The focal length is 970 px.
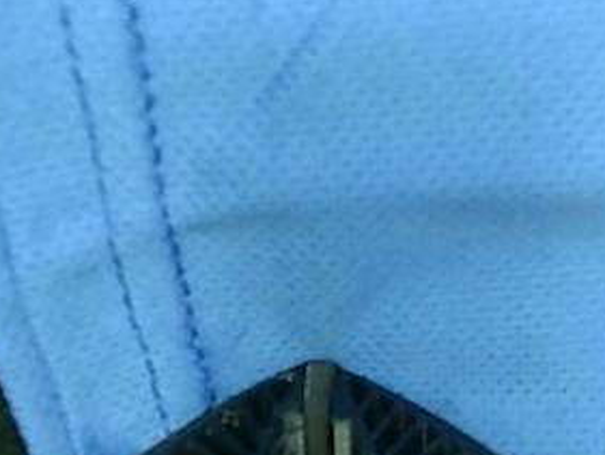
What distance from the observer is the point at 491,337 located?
121mm

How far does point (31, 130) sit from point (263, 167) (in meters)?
0.025

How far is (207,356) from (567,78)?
5.5cm

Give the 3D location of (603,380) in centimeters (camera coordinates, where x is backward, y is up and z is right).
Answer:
(-12.3, -2.0, 3.9)

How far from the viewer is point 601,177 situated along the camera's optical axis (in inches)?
4.33

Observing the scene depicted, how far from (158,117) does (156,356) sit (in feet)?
0.100

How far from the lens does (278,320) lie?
121 mm

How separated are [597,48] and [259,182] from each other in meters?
0.041

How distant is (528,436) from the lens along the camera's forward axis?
0.419ft

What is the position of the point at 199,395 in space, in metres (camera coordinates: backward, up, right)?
(-0.125, -0.021, -0.013)

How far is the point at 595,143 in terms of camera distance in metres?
0.108

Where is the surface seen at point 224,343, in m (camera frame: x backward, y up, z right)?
(-0.122, -0.014, -0.009)

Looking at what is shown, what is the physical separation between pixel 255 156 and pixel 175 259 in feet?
0.055

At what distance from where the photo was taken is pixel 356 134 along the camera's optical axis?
0.354 feet

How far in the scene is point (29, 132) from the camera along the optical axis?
0.112 metres

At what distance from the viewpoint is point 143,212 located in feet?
0.376

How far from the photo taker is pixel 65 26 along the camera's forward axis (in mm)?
107
